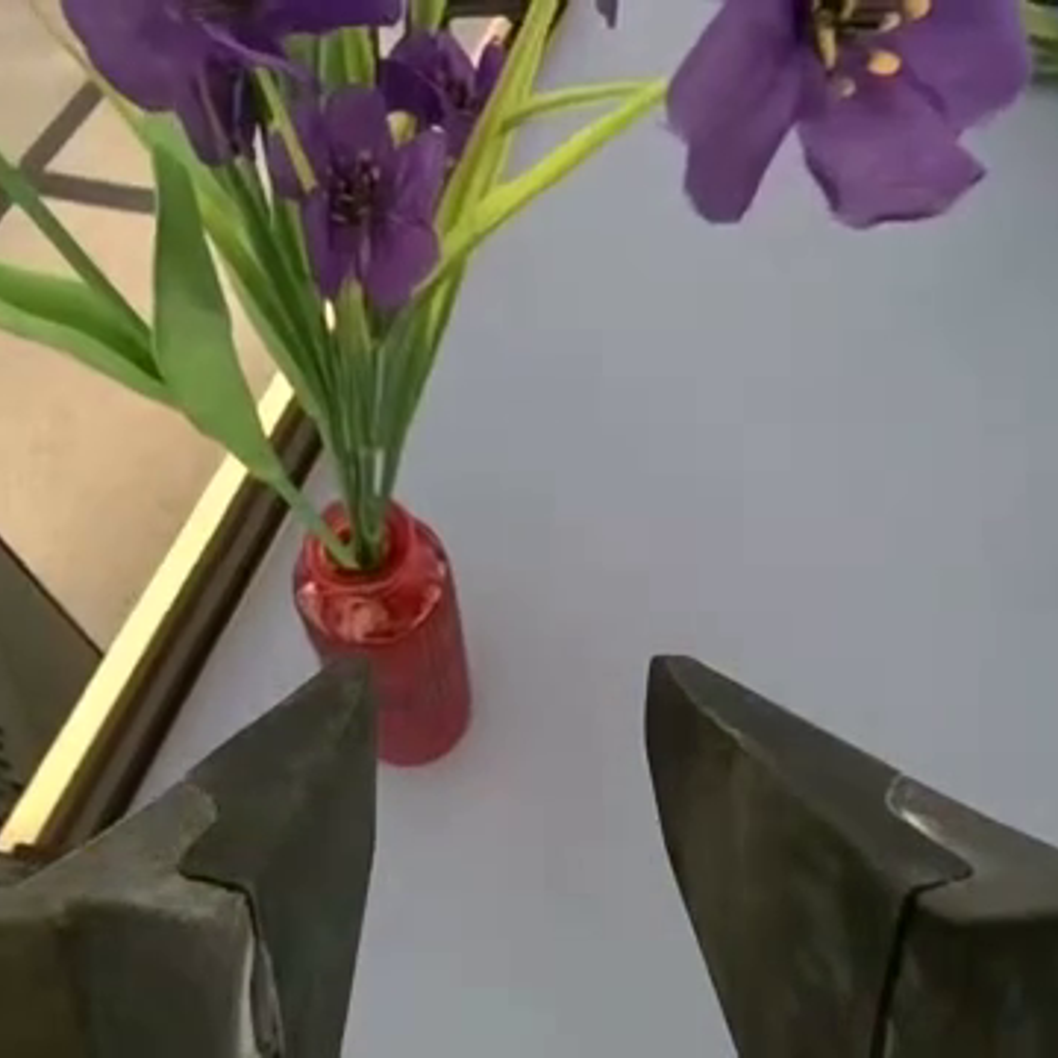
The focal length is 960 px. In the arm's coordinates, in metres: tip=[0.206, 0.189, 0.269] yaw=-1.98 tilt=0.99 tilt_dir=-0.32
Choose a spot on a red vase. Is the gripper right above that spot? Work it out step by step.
Red vase: at (389, 621)
Spot straight below the gripper: below the image
Error right in the image ≈ -0.042 m
Error up in the image ≈ 0.108 m
Image right, in the arm's axes = (cos(yaw), sin(yaw)) = (cos(-1.98), sin(-1.98)) = (-0.398, -0.917)
Image up, in the arm's axes = (-sin(yaw), cos(yaw)) = (0.917, -0.398)
Move = error right × image right + error up × image up = -0.042 × (-0.398, -0.917) + 0.108 × (0.917, -0.398) = (0.116, -0.004) m
New position = tip + move = (0.206, 0.189) + (0.116, -0.004) = (0.322, 0.185) m
Length of the move = √(0.116² + (-0.004)²) = 0.116 m
Lined up (within 0.02 m)? 0.116 ≥ 0.02, so no
